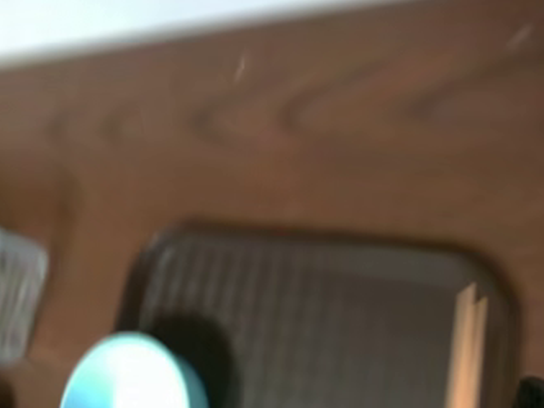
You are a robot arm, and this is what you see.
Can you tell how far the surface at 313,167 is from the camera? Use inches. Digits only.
16.8
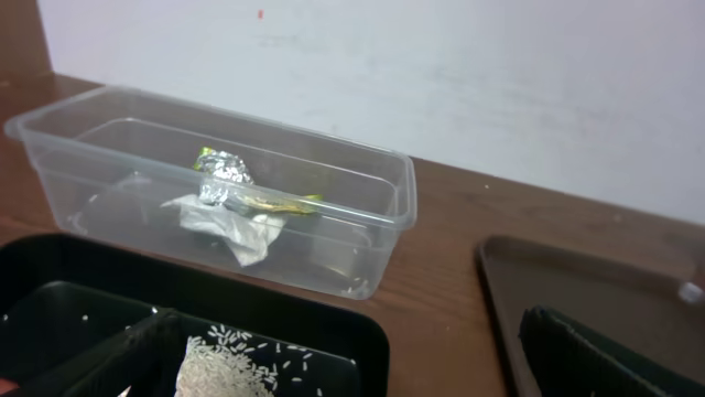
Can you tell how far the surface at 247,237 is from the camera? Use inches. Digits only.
11.7
